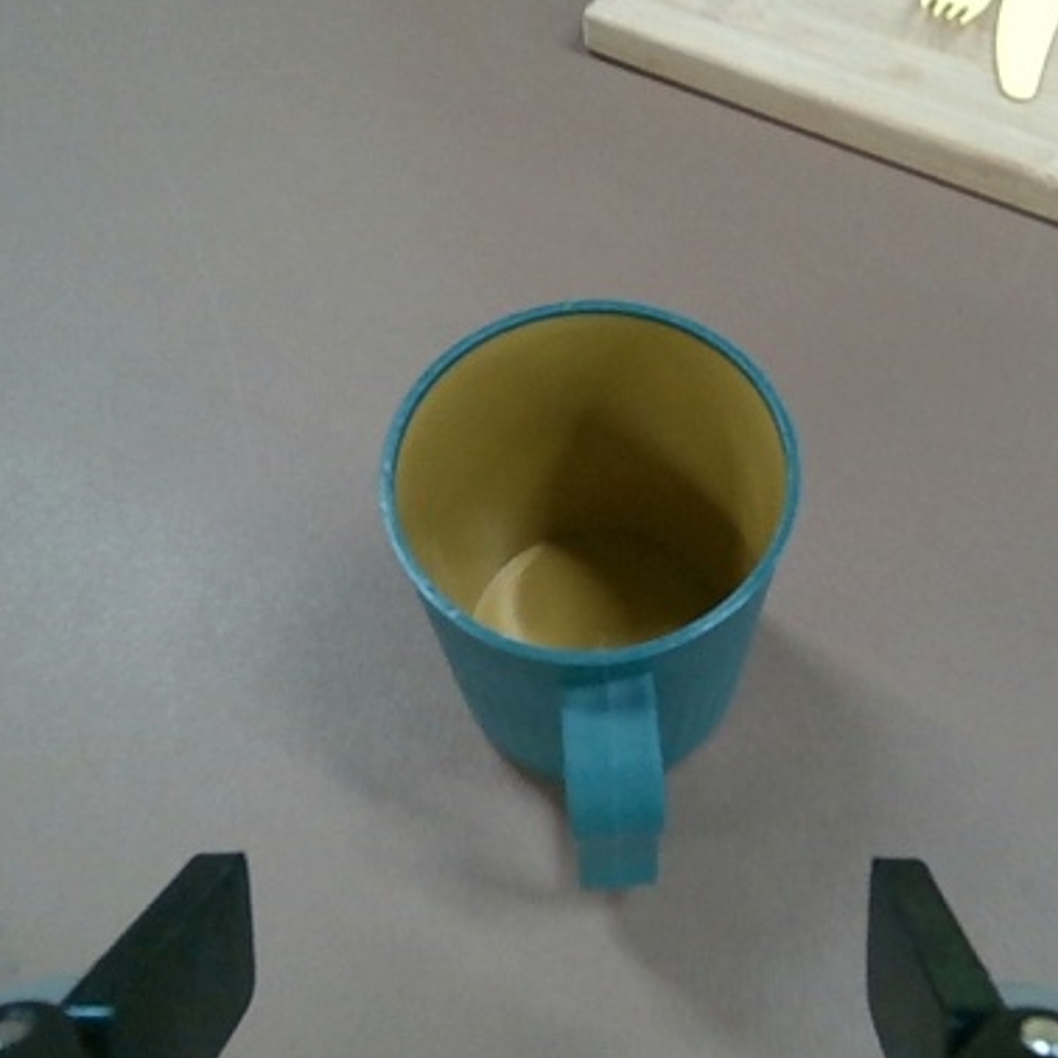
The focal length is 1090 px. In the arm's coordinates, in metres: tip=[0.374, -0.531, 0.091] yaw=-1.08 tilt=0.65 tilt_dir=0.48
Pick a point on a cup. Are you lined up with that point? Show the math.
Cup: at (591, 466)
Going straight down, the gripper lands at: (583, 1014)
Error right in the picture ≈ 0.002 m
Error up in the picture ≈ 0.125 m
Picture right, in the arm's axes = (cos(yaw), sin(yaw)) = (cos(-1.08), sin(-1.08)) = (0.471, -0.882)
Picture up, in the arm's axes = (-sin(yaw), cos(yaw)) = (0.882, 0.471)
Move = error right × picture right + error up × picture up = 0.002 × (0.471, -0.882) + 0.125 × (0.882, 0.471) = (0.111, 0.057) m
New position = tip + move = (0.374, -0.531) + (0.111, 0.057) = (0.485, -0.474) m
Length of the move = √(0.111² + 0.057²) = 0.125 m
Lined up (within 0.02 m)? 0.125 ≥ 0.02, so no
